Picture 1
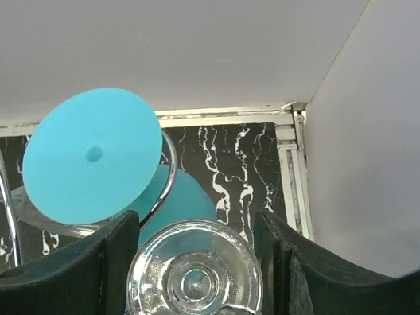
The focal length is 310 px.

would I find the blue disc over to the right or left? Left.
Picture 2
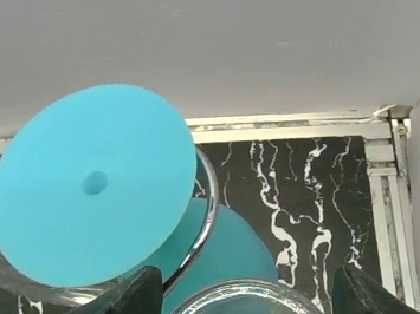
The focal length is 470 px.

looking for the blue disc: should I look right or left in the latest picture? Left.
